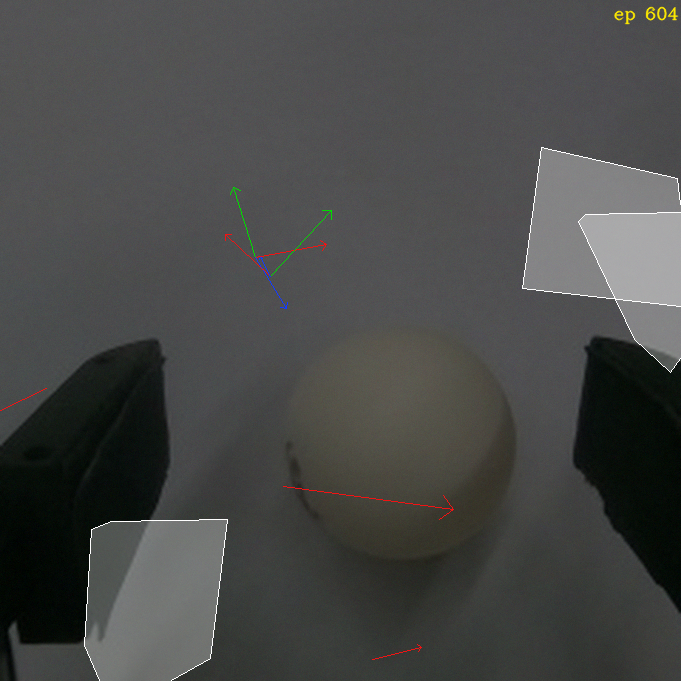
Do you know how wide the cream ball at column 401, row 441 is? 3.8cm
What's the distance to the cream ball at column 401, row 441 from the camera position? 9.4cm
